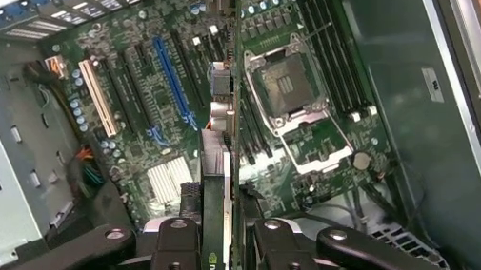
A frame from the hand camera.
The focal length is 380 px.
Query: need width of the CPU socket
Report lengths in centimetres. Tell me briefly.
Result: The span of the CPU socket from edge to edge is 7.9cm.
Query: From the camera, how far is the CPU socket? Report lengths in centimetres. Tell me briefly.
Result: Along the camera's viewing axis, the CPU socket is 41.8cm out.
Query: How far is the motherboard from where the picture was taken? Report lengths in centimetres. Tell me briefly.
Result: In this image, the depth of the motherboard is roughly 41.1cm.
